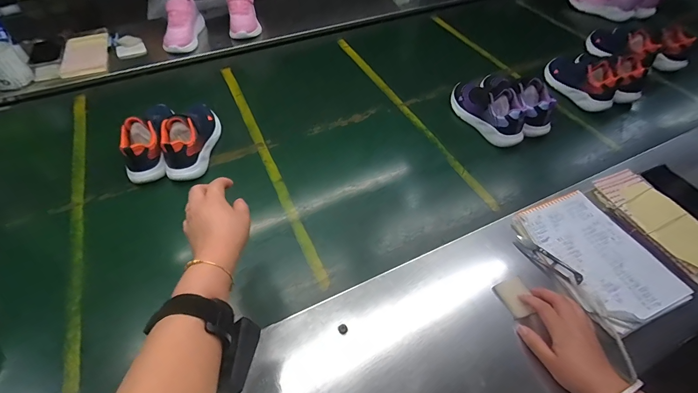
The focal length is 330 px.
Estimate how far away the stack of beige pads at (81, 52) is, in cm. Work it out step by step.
Opposite edges: (61, 62), (108, 62)
Physical span parallel to the image plane ≈ 12.4 cm
Span in pixels = 108 - 61 = 47 px
Distance = focal length × physical span / span in pixels = 330 × 12.4 / 47 = 87.1 cm
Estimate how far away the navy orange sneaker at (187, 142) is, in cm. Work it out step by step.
Opposite edges: (193, 105), (193, 179)
Physical span parallel to the image plane ≈ 15.0 cm
Span in pixels = 179 - 105 = 74 px
Distance = focal length × physical span / span in pixels = 330 × 15.0 / 74 = 66.9 cm
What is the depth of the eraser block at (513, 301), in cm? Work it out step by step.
Opposite edges: (503, 280), (530, 315)
Physical span parallel to the image plane ≈ 6.3 cm
Span in pixels = √((530 - 503)² + (315 - 280)²) = 44 px
Distance = focal length × physical span / span in pixels = 330 × 6.3 / 44 = 47.2 cm
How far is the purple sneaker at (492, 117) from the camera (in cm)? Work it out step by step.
Opposite edges: (451, 108), (525, 108)
Physical span parallel to the image plane ≈ 16.6 cm
Span in pixels = 525 - 451 = 74 px
Distance = focal length × physical span / span in pixels = 330 × 16.6 / 74 = 74.0 cm
